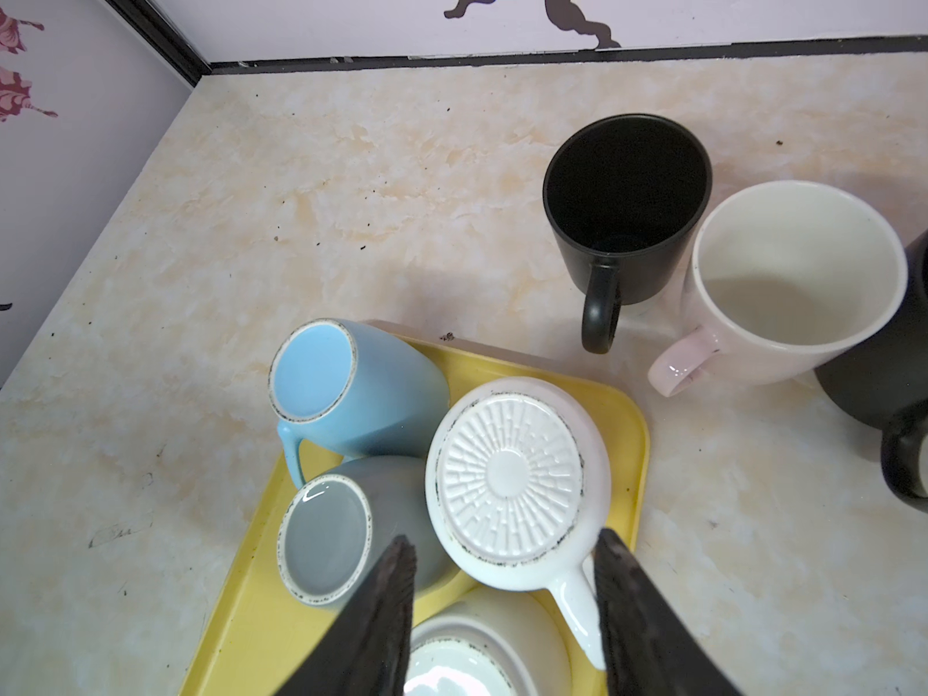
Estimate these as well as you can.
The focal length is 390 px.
Measured from the fingertips, the pink mug near column 797, row 265 is 225 millimeters away.
